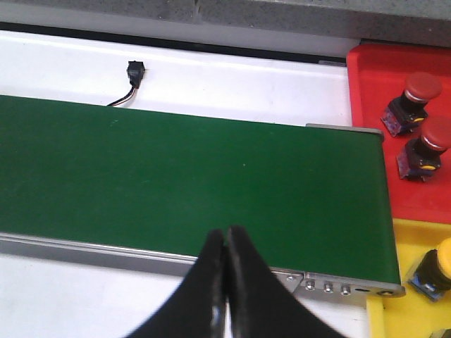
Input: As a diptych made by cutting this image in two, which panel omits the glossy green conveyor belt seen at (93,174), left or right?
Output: right
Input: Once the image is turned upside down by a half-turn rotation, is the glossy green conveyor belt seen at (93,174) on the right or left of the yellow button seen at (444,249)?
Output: right
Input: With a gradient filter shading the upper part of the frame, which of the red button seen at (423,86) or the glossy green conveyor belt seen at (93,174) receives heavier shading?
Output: the red button
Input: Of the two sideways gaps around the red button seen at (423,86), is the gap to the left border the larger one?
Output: yes
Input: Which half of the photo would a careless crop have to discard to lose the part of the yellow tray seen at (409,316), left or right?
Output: right
